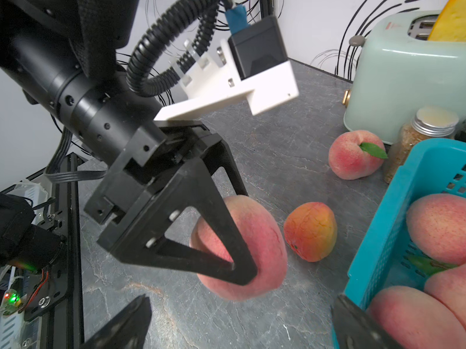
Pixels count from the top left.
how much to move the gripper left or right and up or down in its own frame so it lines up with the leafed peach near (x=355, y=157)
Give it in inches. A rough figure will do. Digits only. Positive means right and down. (7, 1)
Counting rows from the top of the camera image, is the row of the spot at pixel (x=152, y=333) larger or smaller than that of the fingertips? larger
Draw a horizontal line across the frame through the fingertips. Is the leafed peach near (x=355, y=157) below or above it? above
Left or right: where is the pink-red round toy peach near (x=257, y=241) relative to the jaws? right
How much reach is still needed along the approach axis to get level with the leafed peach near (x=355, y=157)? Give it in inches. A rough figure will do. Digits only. 8
